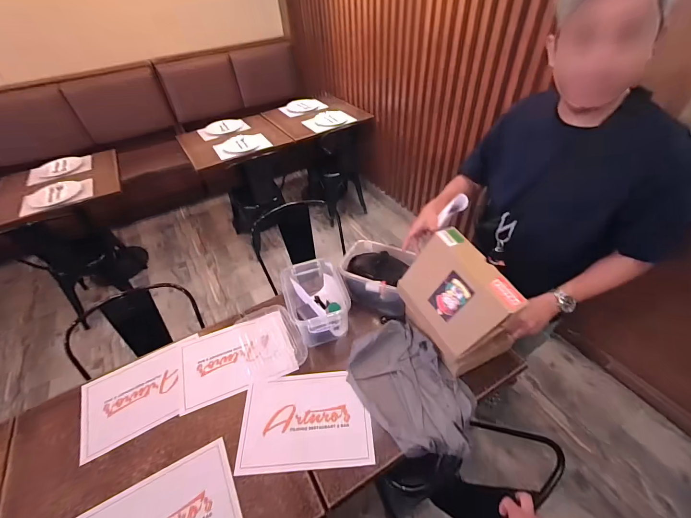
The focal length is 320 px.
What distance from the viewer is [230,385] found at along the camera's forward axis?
93.3 centimetres

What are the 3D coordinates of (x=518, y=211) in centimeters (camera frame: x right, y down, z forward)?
(50.1, -13.7, 93.9)

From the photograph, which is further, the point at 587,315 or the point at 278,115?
the point at 278,115

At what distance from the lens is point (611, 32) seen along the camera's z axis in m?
0.572

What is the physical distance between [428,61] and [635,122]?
1.339 metres

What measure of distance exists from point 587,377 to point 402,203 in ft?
4.911

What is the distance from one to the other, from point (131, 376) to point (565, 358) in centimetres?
184.2

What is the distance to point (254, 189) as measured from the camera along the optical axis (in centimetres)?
194.2

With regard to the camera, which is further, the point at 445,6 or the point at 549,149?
the point at 445,6

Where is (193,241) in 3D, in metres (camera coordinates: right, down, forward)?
(-1.090, -0.129, 2.313)

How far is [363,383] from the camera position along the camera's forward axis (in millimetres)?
915

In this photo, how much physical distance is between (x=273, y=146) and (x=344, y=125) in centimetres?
53.0

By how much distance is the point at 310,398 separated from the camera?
2.965 feet

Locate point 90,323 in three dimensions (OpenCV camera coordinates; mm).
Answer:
(-1400, 352, 1775)

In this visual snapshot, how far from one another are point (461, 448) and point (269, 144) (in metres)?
1.883

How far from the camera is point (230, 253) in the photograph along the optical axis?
7.306 ft

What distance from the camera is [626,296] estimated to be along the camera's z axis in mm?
1432

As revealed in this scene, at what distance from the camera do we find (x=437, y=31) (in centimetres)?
162.5

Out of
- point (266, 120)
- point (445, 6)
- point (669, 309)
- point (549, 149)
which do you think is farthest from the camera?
point (266, 120)

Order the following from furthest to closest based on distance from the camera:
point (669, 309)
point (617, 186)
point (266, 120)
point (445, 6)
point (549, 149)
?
point (266, 120), point (445, 6), point (669, 309), point (549, 149), point (617, 186)

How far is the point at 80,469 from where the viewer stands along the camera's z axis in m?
0.770

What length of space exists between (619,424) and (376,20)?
2414mm
